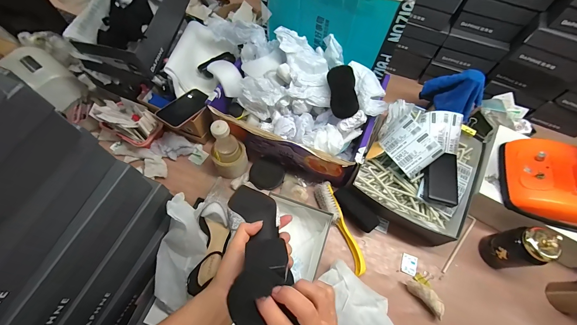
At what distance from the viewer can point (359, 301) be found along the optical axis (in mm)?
530

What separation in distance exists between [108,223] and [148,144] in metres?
0.35

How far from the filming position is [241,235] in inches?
14.06

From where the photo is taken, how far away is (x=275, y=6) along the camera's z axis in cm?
67.5

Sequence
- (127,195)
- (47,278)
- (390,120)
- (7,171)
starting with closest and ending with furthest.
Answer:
(7,171)
(47,278)
(127,195)
(390,120)

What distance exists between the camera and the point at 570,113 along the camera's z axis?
2.427ft

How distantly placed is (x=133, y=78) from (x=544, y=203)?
99.0 cm

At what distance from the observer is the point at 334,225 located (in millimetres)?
663

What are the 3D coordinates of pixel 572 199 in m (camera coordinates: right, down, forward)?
(0.563, 0.074, 0.515)

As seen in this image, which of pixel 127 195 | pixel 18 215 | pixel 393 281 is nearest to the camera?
pixel 18 215

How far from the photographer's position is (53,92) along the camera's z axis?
0.72 meters

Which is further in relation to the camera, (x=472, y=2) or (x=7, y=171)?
(x=472, y=2)

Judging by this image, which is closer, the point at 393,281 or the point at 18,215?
the point at 18,215

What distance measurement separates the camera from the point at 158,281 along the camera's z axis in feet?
1.82

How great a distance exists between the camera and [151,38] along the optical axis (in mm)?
630

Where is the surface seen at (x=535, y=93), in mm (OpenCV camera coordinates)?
(707, -196, 744)

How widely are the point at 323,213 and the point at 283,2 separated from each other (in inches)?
20.70

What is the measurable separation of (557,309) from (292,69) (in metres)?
0.82

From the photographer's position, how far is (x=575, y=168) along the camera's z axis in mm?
528

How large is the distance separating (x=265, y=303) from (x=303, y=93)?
1.618 ft

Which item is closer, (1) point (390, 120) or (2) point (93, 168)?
(2) point (93, 168)

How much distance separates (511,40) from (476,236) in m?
0.53

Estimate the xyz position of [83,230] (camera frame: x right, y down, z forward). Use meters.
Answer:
(-0.303, 0.101, 0.384)
